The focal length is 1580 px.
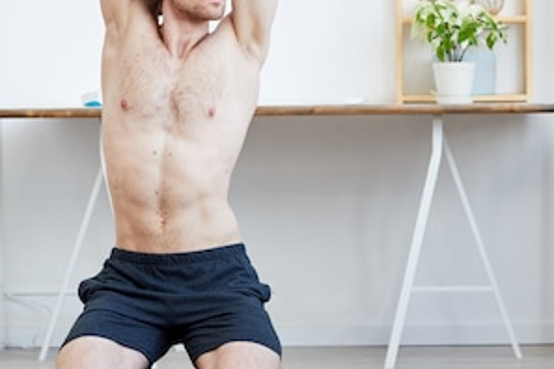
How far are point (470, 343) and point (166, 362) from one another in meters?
0.96

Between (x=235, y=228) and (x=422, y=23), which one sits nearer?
(x=235, y=228)

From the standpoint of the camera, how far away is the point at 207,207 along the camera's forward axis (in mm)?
3615

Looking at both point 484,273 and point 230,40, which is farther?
point 484,273

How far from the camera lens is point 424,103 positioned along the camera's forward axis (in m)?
4.72

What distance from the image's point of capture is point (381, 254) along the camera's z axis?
492cm

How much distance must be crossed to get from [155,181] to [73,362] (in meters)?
0.45

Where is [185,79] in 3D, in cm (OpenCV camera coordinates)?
(-21, -24, 365)

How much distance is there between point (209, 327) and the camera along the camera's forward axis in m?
3.57

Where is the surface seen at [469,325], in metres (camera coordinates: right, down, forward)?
(0.60, 0.44, 4.90)

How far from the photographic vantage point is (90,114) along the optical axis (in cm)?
451

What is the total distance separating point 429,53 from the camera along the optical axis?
15.9 feet

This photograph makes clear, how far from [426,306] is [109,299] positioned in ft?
5.08

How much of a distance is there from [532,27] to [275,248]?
41.6 inches

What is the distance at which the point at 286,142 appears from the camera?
494 cm

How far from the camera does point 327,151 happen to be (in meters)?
4.93

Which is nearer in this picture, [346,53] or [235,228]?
[235,228]

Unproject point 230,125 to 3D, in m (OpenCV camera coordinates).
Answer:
(-0.11, -0.14, 3.68)

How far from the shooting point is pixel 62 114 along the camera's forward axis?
14.8 ft

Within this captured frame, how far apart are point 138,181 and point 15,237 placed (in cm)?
149

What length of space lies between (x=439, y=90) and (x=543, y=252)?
0.68 meters
